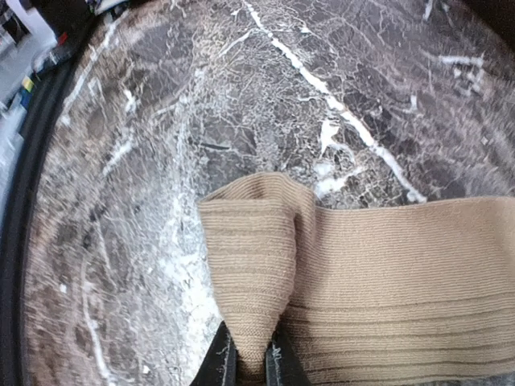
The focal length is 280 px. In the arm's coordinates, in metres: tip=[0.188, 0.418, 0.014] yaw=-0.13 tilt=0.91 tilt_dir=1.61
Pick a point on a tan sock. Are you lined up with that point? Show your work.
Tan sock: pixel (389, 295)
Going straight down, the gripper lands at: (250, 333)
Offset right in the image ~ 0.053 m
Offset up in the image ~ 0.010 m
Image right, in the arm's axes = (cos(yaw), sin(yaw)) = (cos(-0.13), sin(-0.13)) = (0.992, -0.130)
Image up, in the arm's axes = (-sin(yaw), cos(yaw)) = (0.130, 0.992)
Move = offset right * image right + offset up * image up = 0.053 * (0.992, -0.130) + 0.010 * (0.130, 0.992) = (0.054, 0.003) m
Target = tip + move = (0.188, 0.418) + (0.054, 0.003) = (0.242, 0.421) m
Distance to move = sqrt(0.054**2 + 0.003**2) = 0.054 m
Lined up (within 0.02 m)? 0.054 >= 0.02, so no
